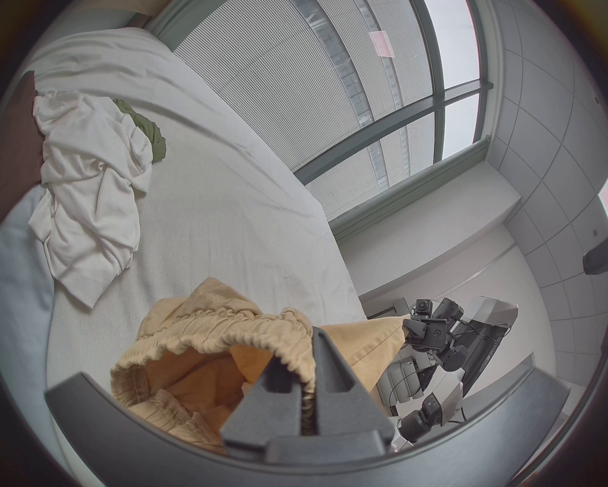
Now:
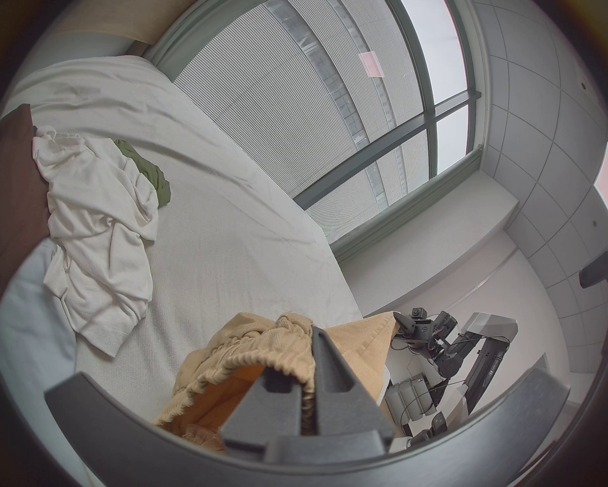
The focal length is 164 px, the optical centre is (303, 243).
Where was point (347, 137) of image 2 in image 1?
[351, 116]
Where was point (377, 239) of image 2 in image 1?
[375, 221]
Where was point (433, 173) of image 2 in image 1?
[437, 158]
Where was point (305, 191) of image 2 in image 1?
[304, 167]
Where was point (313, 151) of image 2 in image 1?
[315, 125]
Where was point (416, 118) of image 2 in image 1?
[424, 100]
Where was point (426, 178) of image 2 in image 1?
[430, 162]
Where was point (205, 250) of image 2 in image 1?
[198, 207]
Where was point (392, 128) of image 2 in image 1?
[398, 108]
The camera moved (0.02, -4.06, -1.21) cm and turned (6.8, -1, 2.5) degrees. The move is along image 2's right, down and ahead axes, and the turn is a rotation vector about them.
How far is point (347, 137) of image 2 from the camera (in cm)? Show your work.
Match in image 1: (351, 116)
Lens distortion: too large to triangulate
Depth by eye ≈ 121.8 cm
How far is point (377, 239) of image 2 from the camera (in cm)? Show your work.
Match in image 1: (375, 221)
Lens distortion: small
With the camera's turn undone = (375, 221) rotated by (-6.8, 1, -2.5) degrees = (377, 237)
Shift in y = 237 − 239 = -2 px, too small to triangulate
Depth by eye ≈ 202.7 cm
